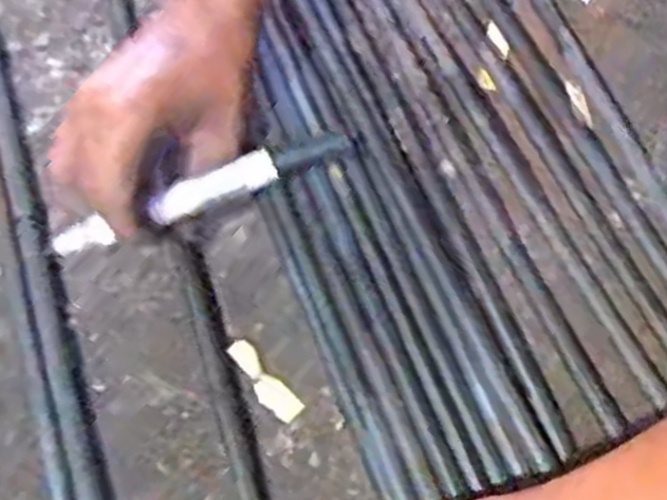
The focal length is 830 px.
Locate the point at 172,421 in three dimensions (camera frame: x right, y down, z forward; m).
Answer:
(-0.079, 0.091, 0.485)

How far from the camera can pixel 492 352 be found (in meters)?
0.447

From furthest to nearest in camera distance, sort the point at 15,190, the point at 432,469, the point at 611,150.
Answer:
the point at 15,190 → the point at 611,150 → the point at 432,469

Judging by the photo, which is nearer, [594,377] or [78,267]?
[594,377]

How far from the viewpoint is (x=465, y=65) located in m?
0.518

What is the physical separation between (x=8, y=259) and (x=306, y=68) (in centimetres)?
19.7

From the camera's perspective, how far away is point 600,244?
457 millimetres

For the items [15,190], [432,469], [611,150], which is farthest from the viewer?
[15,190]

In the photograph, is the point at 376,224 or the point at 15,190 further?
the point at 15,190

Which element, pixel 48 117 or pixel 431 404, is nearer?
pixel 431 404

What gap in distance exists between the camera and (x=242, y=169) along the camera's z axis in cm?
47.4

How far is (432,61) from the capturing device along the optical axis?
1.699 ft

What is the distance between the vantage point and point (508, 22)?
528 millimetres

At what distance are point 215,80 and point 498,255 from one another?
17.6 centimetres

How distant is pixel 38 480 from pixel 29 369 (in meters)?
0.060

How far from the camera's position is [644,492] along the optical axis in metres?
0.294

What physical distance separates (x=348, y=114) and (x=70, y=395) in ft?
0.700

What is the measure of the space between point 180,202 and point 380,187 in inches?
4.14

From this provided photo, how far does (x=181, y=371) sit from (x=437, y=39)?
24.8 centimetres

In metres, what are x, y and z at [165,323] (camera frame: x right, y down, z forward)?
(-0.086, 0.041, 0.505)

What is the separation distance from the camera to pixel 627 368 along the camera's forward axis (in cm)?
43.2

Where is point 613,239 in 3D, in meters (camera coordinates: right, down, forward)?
(0.161, -0.006, 0.456)

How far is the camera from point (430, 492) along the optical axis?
42.4 cm
